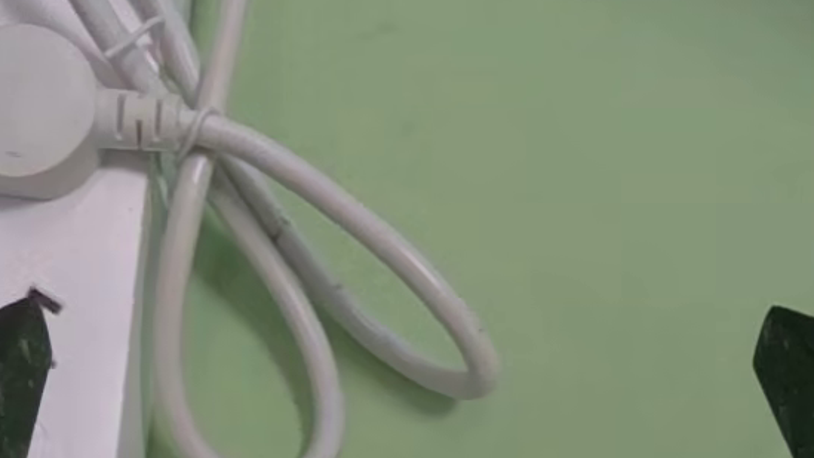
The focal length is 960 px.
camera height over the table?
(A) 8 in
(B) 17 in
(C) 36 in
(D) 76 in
A
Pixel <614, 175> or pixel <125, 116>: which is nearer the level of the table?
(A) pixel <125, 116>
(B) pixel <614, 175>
B
